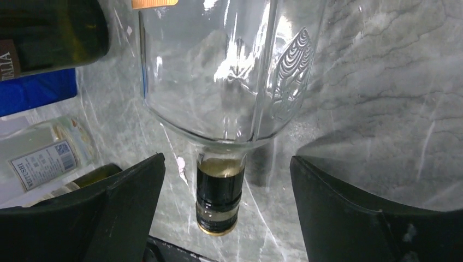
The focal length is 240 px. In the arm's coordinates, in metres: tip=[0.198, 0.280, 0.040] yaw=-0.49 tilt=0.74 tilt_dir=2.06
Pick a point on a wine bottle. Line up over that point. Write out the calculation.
Wine bottle: at (48, 149)
Going straight down, the gripper lands at: (226, 159)
Error right in the picture ≈ -0.277 m
Error up in the picture ≈ -0.081 m (as if seen from straight overhead; perspective puts the point's pixel above the landing spot)
Picture right, in the arm's axes = (cos(yaw), sin(yaw)) = (cos(-0.49), sin(-0.49)) = (0.882, -0.471)
Picture up, in the arm's axes = (-sin(yaw), cos(yaw)) = (0.471, 0.882)
Move = error right * picture right + error up * picture up = -0.277 * (0.882, -0.471) + (-0.081) * (0.471, 0.882) = (-0.282, 0.059) m
Goal = tip + move = (0.198, 0.280) + (-0.282, 0.059) = (-0.084, 0.339) m
Length of the move = sqrt((-0.282)^2 + 0.059^2) = 0.288 m
Already lined up (within 0.02 m)? 0.288 >= 0.02, so no
